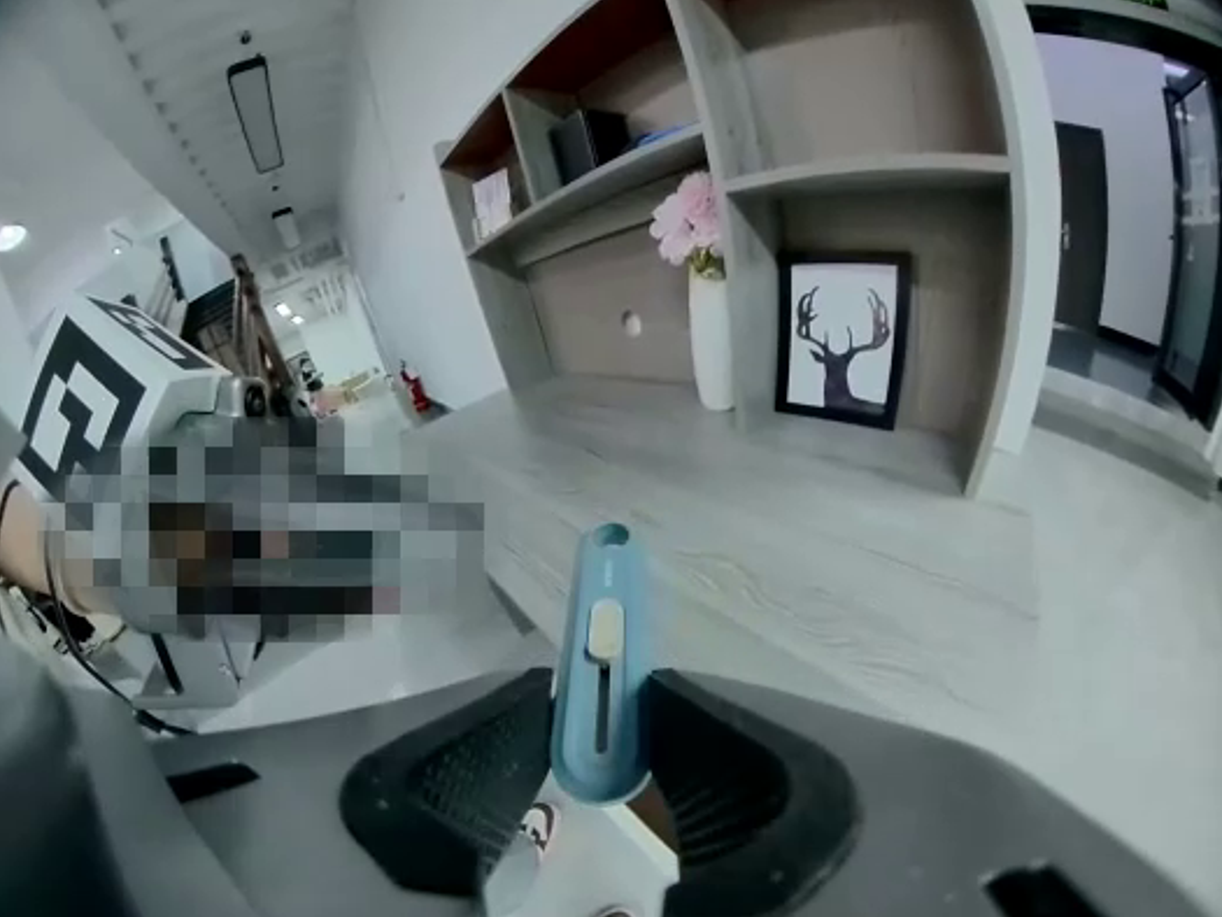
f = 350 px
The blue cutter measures 29 millimeters across.
